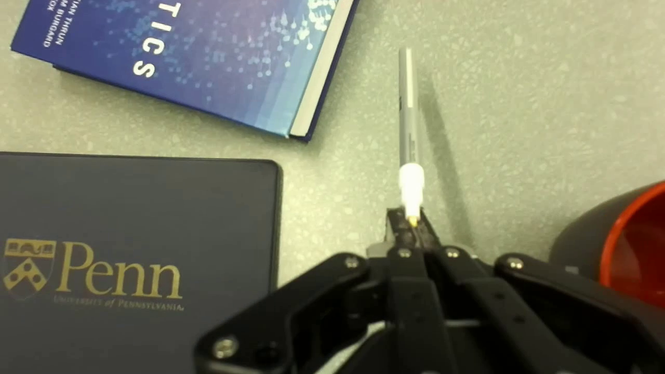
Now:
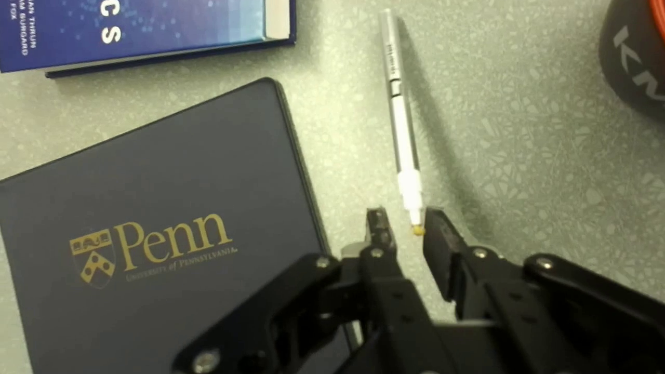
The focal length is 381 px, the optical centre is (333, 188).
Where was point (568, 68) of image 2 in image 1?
hidden
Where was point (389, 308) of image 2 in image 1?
on the gripper
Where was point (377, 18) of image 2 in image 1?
[385, 153]
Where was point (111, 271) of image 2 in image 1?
[40, 286]
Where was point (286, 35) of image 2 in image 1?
[303, 133]
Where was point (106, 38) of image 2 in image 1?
[137, 70]
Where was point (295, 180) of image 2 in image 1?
[265, 262]
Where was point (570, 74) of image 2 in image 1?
hidden
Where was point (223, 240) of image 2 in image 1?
[173, 294]
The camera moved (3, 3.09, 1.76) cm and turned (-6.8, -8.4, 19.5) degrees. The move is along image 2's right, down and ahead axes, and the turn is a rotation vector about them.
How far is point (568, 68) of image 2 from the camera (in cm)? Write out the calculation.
In image 1: hidden, so can't triangulate
Depth by eye ≈ 19.2 cm
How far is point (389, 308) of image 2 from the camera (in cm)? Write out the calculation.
In image 1: it moves with the camera, so can't triangulate
Depth by eye ≈ 9.3 cm
